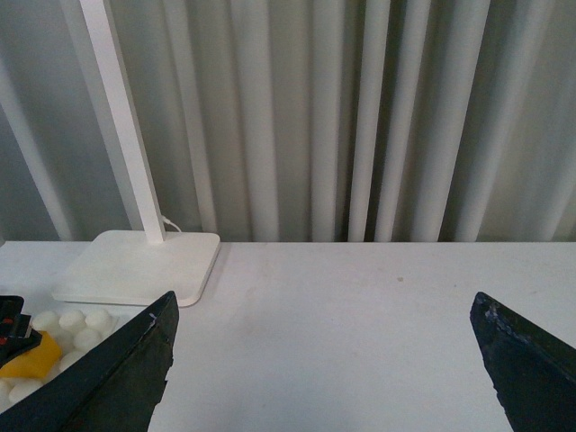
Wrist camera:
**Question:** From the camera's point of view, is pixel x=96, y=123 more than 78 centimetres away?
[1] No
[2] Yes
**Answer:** 1

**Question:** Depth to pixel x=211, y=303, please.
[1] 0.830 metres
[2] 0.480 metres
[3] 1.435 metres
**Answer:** 2

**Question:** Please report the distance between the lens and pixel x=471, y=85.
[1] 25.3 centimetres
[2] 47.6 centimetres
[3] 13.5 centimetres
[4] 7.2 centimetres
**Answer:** 2

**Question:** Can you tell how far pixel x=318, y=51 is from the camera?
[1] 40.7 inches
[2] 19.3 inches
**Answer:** 2

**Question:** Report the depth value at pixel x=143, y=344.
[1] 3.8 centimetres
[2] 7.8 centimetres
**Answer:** 2

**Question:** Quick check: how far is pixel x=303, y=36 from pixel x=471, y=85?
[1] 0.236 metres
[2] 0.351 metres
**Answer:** 1

